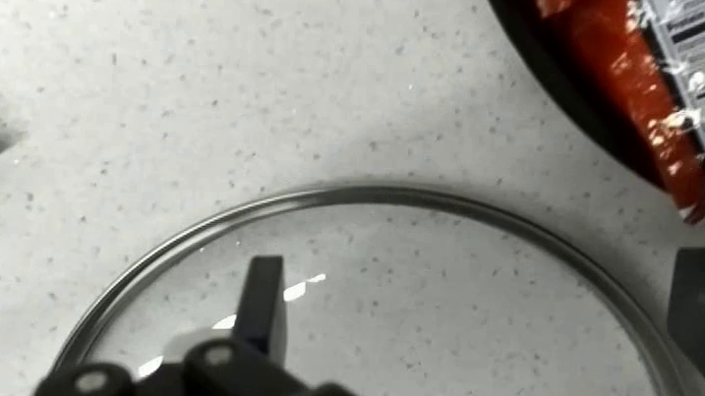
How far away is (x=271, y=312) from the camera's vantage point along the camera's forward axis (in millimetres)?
132

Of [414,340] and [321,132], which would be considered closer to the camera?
[321,132]

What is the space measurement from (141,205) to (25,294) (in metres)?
0.06

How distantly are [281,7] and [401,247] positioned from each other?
102 millimetres

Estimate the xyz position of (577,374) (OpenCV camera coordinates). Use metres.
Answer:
(0.093, 0.073, 0.298)

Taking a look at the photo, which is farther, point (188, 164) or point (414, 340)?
point (414, 340)

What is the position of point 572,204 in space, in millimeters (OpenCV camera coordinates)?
(85, 3, 279)

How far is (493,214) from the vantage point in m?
0.27

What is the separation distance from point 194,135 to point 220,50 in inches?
1.31

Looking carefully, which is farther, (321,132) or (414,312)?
(414,312)

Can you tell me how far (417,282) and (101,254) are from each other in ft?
0.41

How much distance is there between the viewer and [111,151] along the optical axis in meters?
0.27

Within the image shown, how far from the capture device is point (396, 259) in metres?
0.28

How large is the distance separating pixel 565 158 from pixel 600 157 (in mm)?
13

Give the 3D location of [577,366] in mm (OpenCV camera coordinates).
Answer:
(93, 69, 297)

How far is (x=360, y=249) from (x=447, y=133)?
0.186ft

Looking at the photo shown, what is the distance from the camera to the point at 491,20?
10.22 inches

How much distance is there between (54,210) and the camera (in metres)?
0.28

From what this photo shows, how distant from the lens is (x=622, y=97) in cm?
20.8

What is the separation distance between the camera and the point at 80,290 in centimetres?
28.7

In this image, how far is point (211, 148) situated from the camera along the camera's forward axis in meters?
0.27
